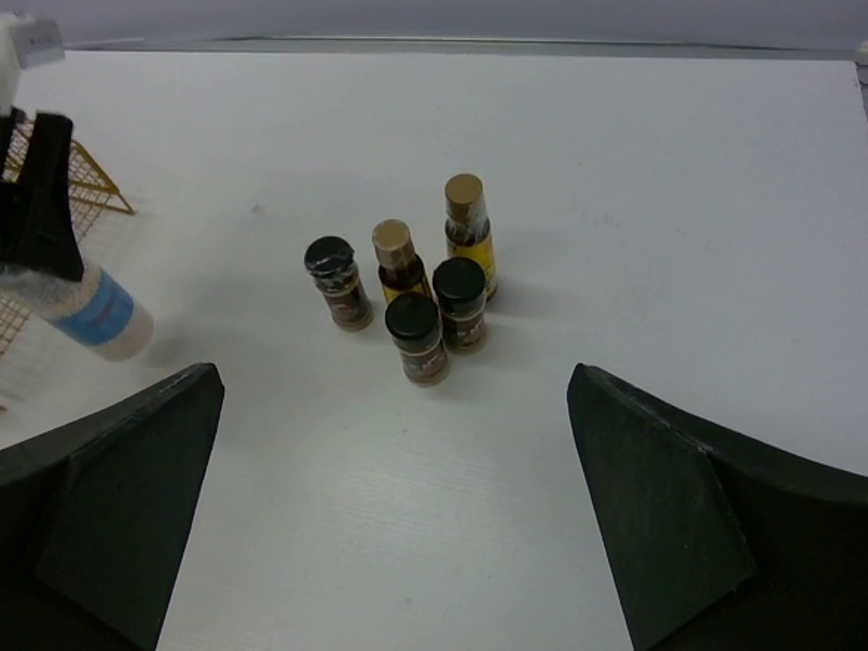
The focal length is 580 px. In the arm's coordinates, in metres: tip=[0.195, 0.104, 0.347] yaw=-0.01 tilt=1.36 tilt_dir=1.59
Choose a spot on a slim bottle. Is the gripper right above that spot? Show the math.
Slim bottle: pixel (400, 266)
Where the gripper would land: (464, 534)
Gap right in the picture ≈ -0.031 m
Gap up in the picture ≈ 0.173 m
Picture right, in the arm's axes = (cos(yaw), sin(yaw)) = (cos(-0.01), sin(-0.01)) = (1.000, -0.010)
Picture up, in the arm's axes = (-sin(yaw), cos(yaw)) = (0.010, 1.000)
Move = gap right · picture right + gap up · picture up = -0.031 · (1.000, -0.010) + 0.173 · (0.010, 1.000) = (-0.029, 0.173) m
New position = tip + move = (0.195, 0.104) + (-0.029, 0.173) = (0.166, 0.277) m
Distance to move = √((-0.029)² + 0.173²) = 0.175 m
Lined up (within 0.02 m)? 0.175 ≥ 0.02, so no
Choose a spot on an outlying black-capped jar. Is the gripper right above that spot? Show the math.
Outlying black-capped jar: pixel (414, 322)
Where the gripper would land: (464, 534)
Gap right in the picture ≈ -0.024 m
Gap up in the picture ≈ 0.137 m
Picture right, in the arm's axes = (cos(yaw), sin(yaw)) = (cos(-0.01), sin(-0.01)) = (1.000, -0.010)
Picture up, in the arm's axes = (-sin(yaw), cos(yaw)) = (0.010, 1.000)
Move = gap right · picture right + gap up · picture up = -0.024 · (1.000, -0.010) + 0.137 · (0.010, 1.000) = (-0.023, 0.137) m
New position = tip + move = (0.195, 0.104) + (-0.023, 0.137) = (0.172, 0.241) m
Distance to move = √((-0.023)² + 0.137²) = 0.139 m
Lined up (within 0.02 m)? 0.139 ≥ 0.02, so no
